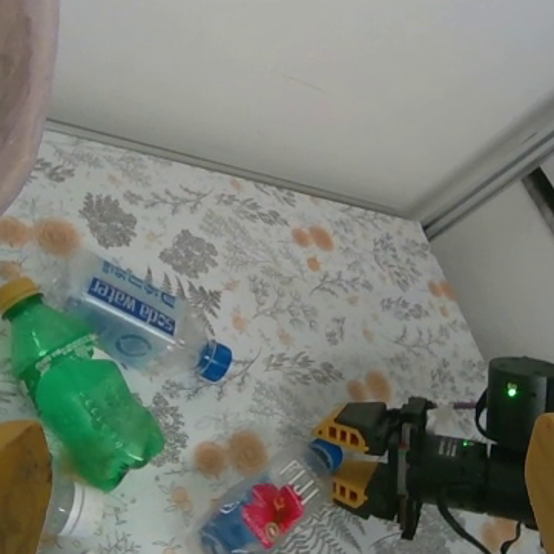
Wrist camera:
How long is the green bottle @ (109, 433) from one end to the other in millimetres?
Roughly 156 mm
